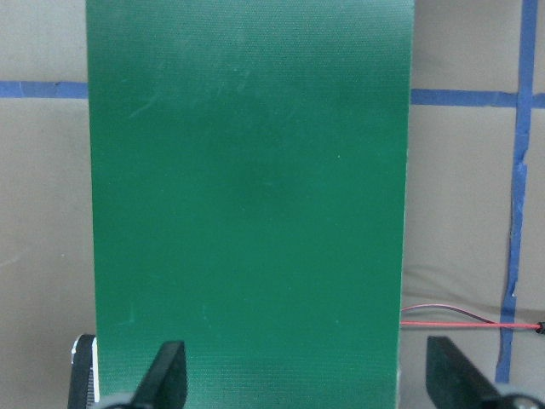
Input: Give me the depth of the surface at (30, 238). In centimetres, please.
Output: 26.0 centimetres
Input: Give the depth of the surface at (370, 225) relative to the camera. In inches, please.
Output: 7.4 inches
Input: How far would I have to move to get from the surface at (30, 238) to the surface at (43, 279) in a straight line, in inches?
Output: 1.1 inches
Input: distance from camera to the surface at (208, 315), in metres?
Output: 0.193 metres
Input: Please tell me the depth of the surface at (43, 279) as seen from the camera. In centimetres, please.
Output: 26.3 centimetres
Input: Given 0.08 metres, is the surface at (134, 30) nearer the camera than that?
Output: no
